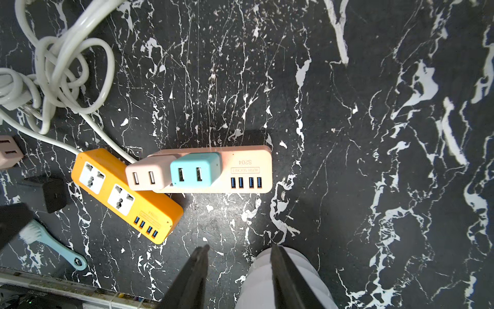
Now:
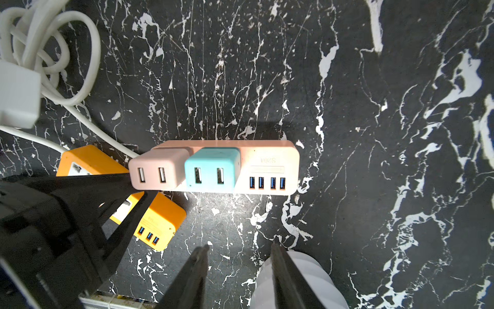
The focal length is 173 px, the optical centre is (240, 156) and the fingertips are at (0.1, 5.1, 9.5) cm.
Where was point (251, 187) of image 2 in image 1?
[233, 187]
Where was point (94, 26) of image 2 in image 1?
[109, 49]
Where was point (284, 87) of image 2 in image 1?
[267, 95]
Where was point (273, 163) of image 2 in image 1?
[250, 165]
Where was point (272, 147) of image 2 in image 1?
[248, 150]
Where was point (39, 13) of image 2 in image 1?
[69, 41]
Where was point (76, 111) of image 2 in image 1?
[90, 119]
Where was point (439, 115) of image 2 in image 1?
[404, 116]
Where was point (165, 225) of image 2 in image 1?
[163, 219]
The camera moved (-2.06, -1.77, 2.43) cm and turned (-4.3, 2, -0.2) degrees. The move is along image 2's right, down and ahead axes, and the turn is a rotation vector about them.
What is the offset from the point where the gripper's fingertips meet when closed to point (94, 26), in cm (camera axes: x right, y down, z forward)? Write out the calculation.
Match in image 1: (109, 49)
Lens distortion: small
Without the rotation = (109, 49) rotated by (4.3, -2, 0.2) degrees = (92, 26)
Disparity in x = 92 - 94 = -2 px, too small to triangulate
Estimated depth ~ 17.4 cm
Right of the camera ~ -14.7 cm
Down from the camera ~ -12.2 cm
Offset = (right, down, depth) - fingertips = (-14.7, -12.2, 17.4) - (0.1, 5.1, 9.5) = (-14.8, -17.3, 7.9) cm
Would closing now pinch that exact spot? no
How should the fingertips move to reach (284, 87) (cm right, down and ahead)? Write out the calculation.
Match in image 1: (267, 95)
Lens distortion: small
Without the rotation = (267, 95) rotated by (4.3, -2, 0.2) degrees = (262, 80)
Disparity in x = 262 - 284 = -22 px
Pixels from centre = 262 - 240 = 22 px
Depth = (focal length * move right - pixels from centre * move ahead) / disparity = (173 * (-2.06) - 22 * 2.43) / (-22) = (-356.38 - 53.46) / (-22) = -409.84 / (-22) = 18.6 cm
Right of the camera ~ 4.8 cm
Down from the camera ~ -6.9 cm
Offset = (right, down, depth) - fingertips = (4.8, -6.9, 18.6) - (0.1, 5.1, 9.5) = (4.7, -12.0, 9.1) cm
Would closing now pinch that exact spot? no
